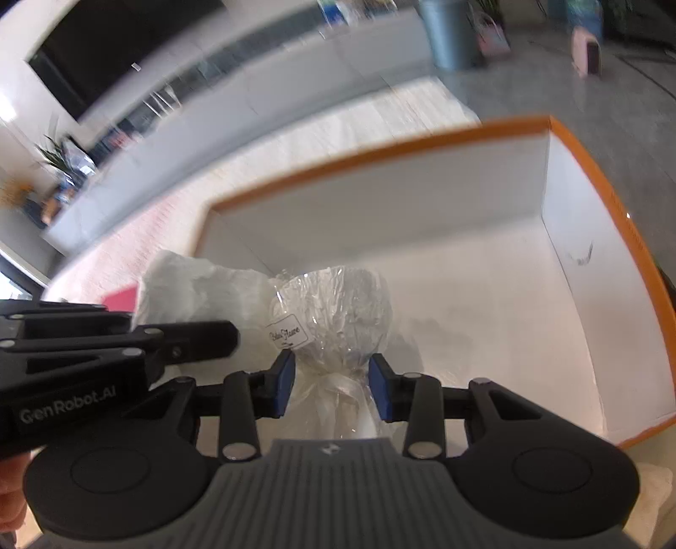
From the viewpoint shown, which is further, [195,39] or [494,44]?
[195,39]

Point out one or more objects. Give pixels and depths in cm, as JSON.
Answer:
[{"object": "cellophane-wrapped white ball", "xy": [333, 315], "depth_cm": 14.4}]

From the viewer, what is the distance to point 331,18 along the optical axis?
1.204 m

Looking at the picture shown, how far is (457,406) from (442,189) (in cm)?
18.6

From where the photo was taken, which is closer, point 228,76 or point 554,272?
point 554,272

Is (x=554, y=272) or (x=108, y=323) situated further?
(x=554, y=272)

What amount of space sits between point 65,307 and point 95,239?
2.244m

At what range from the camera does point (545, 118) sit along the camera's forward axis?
17.1 cm

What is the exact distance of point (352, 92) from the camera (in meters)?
1.313

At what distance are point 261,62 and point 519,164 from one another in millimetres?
1542

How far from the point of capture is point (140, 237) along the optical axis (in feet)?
1.691

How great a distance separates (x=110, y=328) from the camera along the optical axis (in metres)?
0.134

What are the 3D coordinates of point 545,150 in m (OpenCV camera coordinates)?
(0.157, -0.100, 0.181)

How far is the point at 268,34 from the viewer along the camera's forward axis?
1.272 metres

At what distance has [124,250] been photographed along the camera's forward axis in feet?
1.714

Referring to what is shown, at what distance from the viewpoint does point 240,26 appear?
119.8cm

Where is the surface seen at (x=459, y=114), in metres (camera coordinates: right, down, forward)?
(0.172, -0.236, 0.366)

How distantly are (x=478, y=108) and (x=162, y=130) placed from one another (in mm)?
1555
